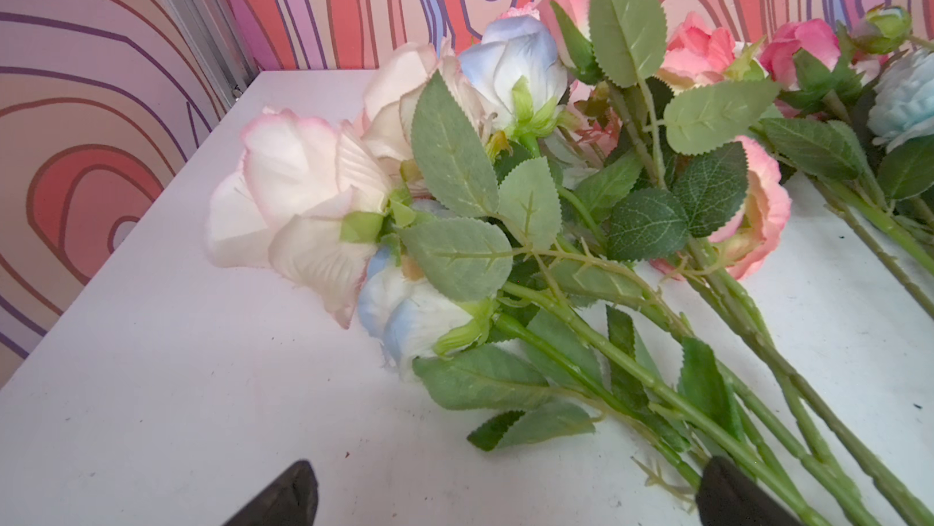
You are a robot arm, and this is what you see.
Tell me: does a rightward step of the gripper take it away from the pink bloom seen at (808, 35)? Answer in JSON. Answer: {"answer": false}
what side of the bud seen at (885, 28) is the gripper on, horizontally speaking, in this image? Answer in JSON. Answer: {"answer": "left"}
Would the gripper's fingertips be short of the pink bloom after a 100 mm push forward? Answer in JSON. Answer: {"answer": true}
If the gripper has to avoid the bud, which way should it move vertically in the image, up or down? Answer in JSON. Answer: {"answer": "down"}
